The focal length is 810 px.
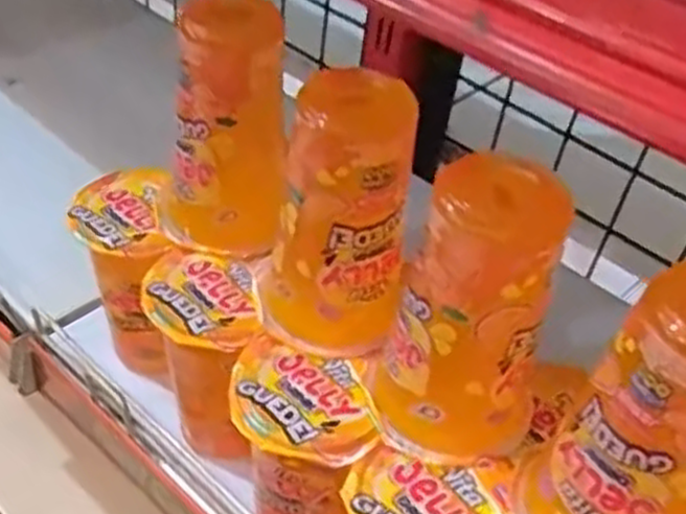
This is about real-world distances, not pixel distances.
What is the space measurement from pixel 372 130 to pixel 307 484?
0.499ft

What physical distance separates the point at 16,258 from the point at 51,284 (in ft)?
0.136

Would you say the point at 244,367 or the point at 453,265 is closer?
the point at 453,265

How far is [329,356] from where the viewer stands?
1.173 feet

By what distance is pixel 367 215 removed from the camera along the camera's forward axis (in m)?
0.319

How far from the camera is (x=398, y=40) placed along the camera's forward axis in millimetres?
605

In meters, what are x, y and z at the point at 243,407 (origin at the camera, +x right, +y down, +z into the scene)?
(-0.042, 0.063, 0.333)

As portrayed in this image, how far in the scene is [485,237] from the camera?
0.870 ft

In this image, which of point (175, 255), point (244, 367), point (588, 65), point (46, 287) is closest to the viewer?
point (588, 65)

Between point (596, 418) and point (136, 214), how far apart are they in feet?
0.837

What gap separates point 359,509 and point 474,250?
109 mm

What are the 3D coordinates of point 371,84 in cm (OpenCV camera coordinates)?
(1.0, -6.4, 31.1)

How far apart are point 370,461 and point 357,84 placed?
14.5 centimetres

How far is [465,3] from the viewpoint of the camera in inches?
9.59

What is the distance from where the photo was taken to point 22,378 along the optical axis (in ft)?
1.606

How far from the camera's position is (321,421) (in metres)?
0.331

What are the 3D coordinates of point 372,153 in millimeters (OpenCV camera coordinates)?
(10, -38, 304)

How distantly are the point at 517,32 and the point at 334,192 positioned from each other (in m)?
0.099

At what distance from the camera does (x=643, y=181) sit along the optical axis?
56.1cm

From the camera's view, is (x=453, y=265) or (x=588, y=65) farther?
(x=453, y=265)

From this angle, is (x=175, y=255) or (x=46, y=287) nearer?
(x=175, y=255)

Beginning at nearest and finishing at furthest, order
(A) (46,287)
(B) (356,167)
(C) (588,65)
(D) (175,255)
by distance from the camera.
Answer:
(C) (588,65) → (B) (356,167) → (D) (175,255) → (A) (46,287)

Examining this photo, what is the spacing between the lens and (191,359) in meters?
0.393
